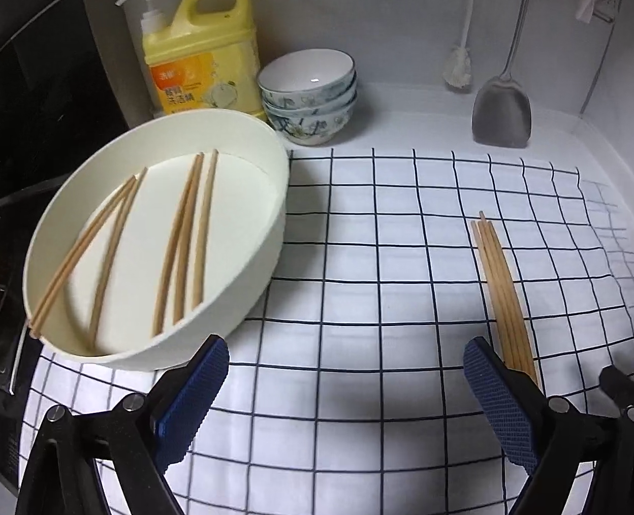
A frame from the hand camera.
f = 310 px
Q: Point (447, 398) is how far from the camera? (Unit: cm)
A: 20.3
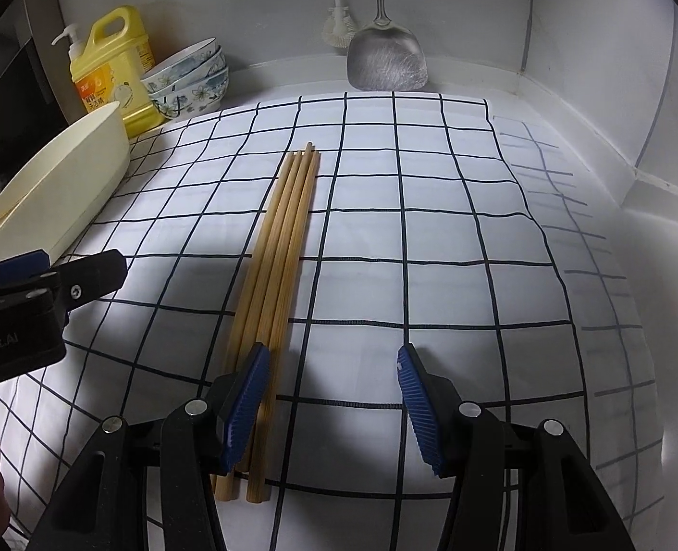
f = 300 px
Q: Point (561, 208) is how far from the camera? (Unit: cm)
A: 17.9
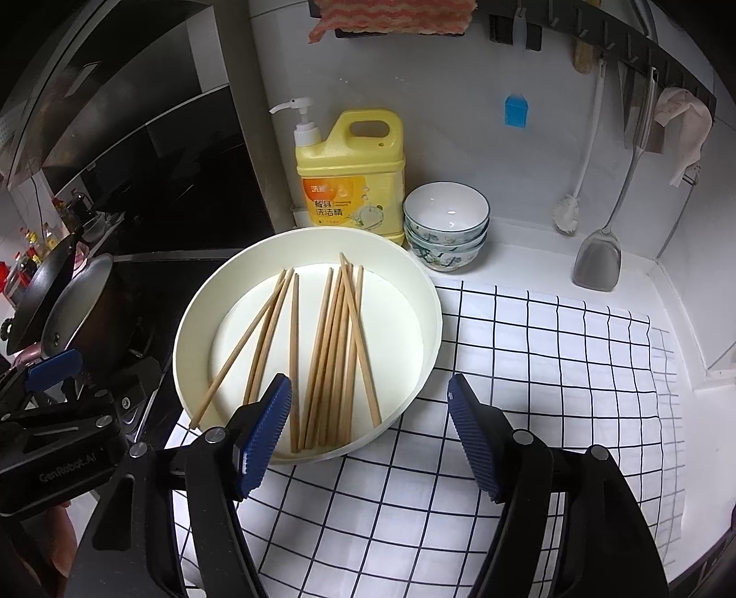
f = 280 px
Q: Point (481, 540) is how far from the camera? (Unit: cm)
A: 19.0
